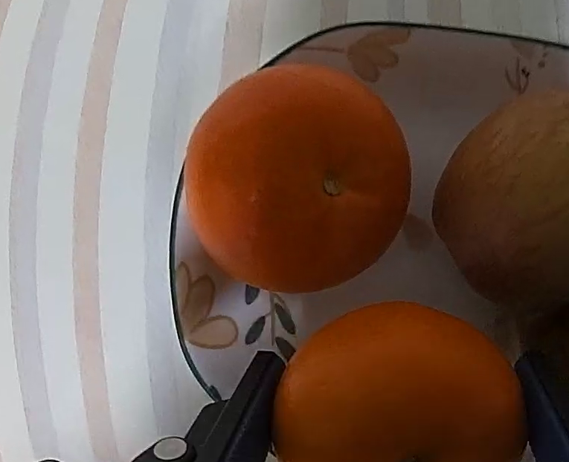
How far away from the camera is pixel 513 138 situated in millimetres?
104

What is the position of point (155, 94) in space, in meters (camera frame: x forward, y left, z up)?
(0.174, 0.054, 0.054)

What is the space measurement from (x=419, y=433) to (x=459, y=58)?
4.68 inches

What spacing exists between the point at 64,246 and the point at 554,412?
7.19 inches

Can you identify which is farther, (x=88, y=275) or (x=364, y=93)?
(x=88, y=275)

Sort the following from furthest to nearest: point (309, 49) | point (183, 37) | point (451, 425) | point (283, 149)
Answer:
point (183, 37) > point (309, 49) > point (283, 149) > point (451, 425)

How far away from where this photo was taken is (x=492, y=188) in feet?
0.346

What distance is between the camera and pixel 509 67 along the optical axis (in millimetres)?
136

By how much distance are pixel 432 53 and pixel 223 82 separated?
80 millimetres

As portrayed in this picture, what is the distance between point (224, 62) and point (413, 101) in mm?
76

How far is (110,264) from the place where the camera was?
17.5 cm

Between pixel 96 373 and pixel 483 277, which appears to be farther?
pixel 96 373

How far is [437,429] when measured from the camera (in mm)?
81

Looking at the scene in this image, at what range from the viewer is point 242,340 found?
15.0 cm

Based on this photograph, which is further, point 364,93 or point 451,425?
point 364,93

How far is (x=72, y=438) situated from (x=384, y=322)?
0.540 ft

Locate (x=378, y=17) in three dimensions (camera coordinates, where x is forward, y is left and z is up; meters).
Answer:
(0.164, -0.033, 0.085)

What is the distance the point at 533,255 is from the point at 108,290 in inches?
6.07

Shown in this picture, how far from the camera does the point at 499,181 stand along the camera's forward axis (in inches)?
4.09

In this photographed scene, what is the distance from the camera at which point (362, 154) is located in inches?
4.29

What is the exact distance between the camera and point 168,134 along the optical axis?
6.82 inches

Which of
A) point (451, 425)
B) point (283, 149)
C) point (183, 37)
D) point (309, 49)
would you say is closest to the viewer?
point (451, 425)

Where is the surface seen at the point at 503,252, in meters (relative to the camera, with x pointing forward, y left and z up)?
(0.105, -0.054, -0.006)
